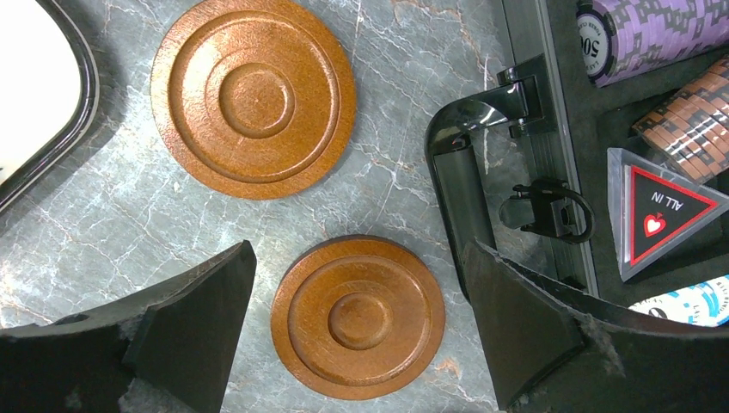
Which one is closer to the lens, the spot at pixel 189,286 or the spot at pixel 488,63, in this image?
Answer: The spot at pixel 189,286
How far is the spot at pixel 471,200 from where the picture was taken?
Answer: About 20.9 centimeters
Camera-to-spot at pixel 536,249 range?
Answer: About 24.2 centimeters
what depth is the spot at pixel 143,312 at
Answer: About 7.8 centimeters
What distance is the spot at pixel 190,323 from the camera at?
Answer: About 9.3 centimeters
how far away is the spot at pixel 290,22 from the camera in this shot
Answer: About 19.5 centimeters
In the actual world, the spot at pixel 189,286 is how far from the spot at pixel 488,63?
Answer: About 19.9 centimeters
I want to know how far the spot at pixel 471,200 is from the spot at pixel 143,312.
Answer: About 17.1 centimeters
